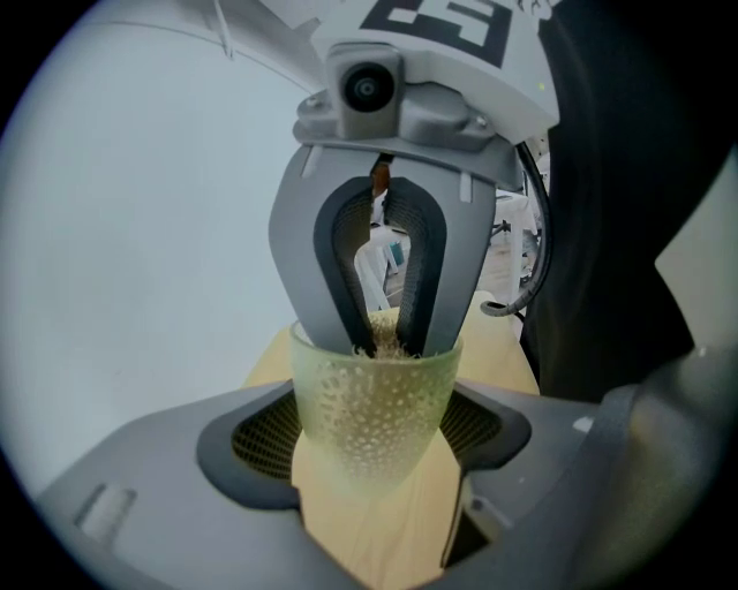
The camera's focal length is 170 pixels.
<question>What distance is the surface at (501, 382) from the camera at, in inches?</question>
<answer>It's 7.6 in away.</answer>
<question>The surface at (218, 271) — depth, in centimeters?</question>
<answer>Somewhere near 38.1 cm.</answer>
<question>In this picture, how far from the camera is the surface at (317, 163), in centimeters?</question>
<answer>Maybe 6.7 cm.</answer>
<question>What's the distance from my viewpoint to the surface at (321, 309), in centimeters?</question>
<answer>About 7.7 cm from the camera.</answer>
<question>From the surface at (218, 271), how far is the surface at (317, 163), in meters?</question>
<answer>The distance is about 0.496 m.</answer>
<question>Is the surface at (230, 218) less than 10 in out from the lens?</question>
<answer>no</answer>
